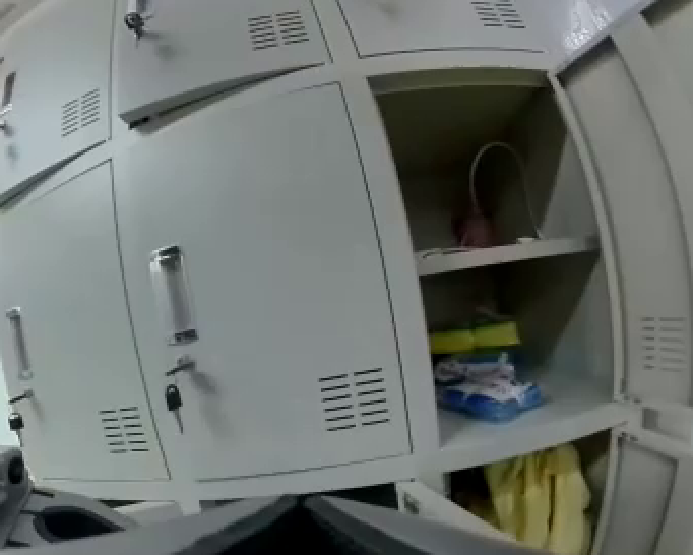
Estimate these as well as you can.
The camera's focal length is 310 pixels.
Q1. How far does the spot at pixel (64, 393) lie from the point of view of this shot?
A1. about 11.4 inches

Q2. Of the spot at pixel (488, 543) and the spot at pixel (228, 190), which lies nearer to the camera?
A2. the spot at pixel (488, 543)

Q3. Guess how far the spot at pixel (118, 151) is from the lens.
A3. about 12.9 inches

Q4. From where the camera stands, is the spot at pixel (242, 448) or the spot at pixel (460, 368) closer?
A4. the spot at pixel (242, 448)

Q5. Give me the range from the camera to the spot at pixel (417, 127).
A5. about 19.9 inches

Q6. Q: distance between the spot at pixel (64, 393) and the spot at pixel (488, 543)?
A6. about 19.2 inches

